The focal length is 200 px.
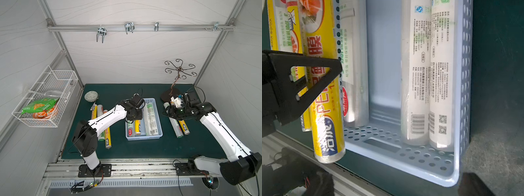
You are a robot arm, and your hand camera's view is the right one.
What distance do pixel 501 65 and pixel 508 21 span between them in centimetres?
5.4

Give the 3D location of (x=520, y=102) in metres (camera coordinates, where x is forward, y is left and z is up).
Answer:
(0.259, -0.163, -0.003)

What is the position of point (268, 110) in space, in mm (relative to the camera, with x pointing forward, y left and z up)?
(184, 115, -10)

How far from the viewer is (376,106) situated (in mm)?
391

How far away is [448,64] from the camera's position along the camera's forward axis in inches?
9.94

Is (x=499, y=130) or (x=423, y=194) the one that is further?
(x=423, y=194)

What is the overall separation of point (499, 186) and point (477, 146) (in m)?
0.06

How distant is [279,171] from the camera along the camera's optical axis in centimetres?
51.0

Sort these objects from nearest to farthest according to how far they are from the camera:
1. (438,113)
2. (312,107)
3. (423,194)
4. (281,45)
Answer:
(312,107), (438,113), (423,194), (281,45)

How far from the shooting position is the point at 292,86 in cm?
19.3

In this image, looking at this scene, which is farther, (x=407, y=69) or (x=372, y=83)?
(x=372, y=83)

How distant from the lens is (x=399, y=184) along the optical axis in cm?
39.1

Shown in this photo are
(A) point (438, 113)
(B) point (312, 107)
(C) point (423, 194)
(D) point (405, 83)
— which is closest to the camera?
(B) point (312, 107)

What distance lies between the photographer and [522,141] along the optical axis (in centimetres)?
26.6

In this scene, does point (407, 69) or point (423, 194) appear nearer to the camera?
point (407, 69)

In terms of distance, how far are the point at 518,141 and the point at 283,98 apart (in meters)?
0.28

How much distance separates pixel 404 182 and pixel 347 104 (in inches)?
6.61

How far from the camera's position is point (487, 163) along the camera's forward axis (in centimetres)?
29.4

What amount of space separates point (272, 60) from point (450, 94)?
0.20 m

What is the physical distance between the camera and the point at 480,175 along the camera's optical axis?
303mm

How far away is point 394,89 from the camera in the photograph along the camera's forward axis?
36.2 cm

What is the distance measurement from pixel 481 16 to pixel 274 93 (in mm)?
265

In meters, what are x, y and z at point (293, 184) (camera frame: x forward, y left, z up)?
(0.524, 0.249, -0.199)
